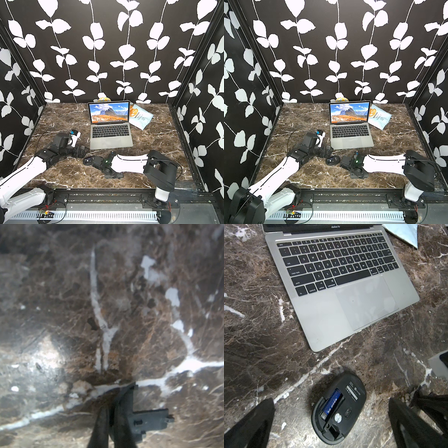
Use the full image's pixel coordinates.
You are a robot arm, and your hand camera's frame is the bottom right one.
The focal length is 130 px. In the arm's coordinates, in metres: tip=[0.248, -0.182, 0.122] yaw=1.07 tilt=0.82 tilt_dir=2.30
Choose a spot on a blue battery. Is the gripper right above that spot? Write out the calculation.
Blue battery: at (332, 404)
Going straight down, the gripper lands at: (307, 388)
Error right in the image ≈ 0.032 m
Error up in the image ≈ -0.019 m
Image right, in the arm's axes = (cos(yaw), sin(yaw)) = (cos(1.07), sin(1.07)) = (0.480, 0.877)
Image up, in the arm's axes = (-sin(yaw), cos(yaw)) = (-0.877, 0.480)
Move = error right × image right + error up × image up = 0.032 × (0.480, 0.877) + (-0.019) × (-0.877, 0.480) = (0.032, 0.019) m
Target = tip + move = (0.248, -0.182) + (0.032, 0.019) = (0.280, -0.163) m
Length of the move = √(0.032² + 0.019²) = 0.037 m
Lined up (within 0.02 m)? 0.037 ≥ 0.02, so no
